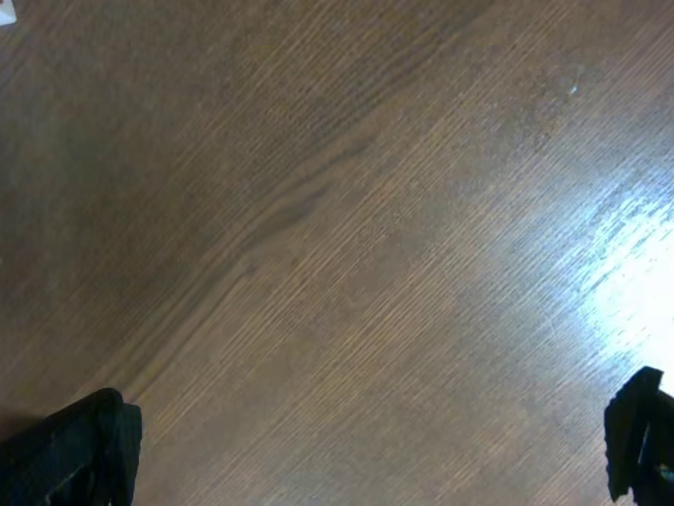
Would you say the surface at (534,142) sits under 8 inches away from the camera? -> No
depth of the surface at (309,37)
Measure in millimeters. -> Approximately 251 millimeters
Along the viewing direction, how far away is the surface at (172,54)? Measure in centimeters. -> Approximately 25.5 centimeters
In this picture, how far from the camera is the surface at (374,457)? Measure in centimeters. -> Approximately 27.8 centimeters
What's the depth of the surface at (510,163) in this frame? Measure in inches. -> Approximately 10.0 inches
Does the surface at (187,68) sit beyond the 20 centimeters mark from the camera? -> Yes
